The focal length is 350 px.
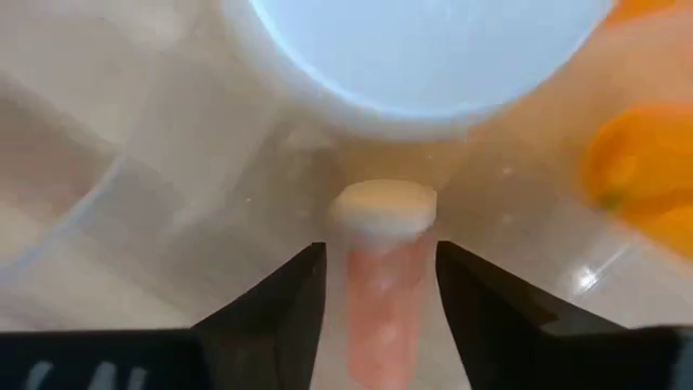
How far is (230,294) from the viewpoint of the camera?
0.128m

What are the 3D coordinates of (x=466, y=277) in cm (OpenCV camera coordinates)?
(2.6, 2.0, 8.3)

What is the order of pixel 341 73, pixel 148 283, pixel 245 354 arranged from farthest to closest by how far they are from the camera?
pixel 148 283, pixel 341 73, pixel 245 354

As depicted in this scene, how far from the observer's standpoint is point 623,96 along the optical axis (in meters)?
0.108

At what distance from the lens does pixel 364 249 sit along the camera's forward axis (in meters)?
0.112

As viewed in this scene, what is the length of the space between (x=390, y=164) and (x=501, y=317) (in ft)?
0.200

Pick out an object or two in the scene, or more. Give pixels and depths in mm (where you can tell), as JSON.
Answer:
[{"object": "orange bottle", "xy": [639, 172]}, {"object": "small bottle", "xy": [381, 293], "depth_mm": 116}]

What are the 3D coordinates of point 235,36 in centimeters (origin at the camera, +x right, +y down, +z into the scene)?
(-3.7, -4.9, 10.9)

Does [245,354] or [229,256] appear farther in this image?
[229,256]

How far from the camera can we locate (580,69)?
0.351 ft

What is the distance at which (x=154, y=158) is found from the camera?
0.118 meters

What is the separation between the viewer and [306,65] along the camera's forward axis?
10.7 cm

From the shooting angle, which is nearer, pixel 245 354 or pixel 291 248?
pixel 245 354

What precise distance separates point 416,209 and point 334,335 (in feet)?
0.193

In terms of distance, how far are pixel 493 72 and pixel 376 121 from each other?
0.037 meters

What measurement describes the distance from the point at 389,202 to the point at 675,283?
105mm

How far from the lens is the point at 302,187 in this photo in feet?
0.388

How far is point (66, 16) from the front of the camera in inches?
4.33
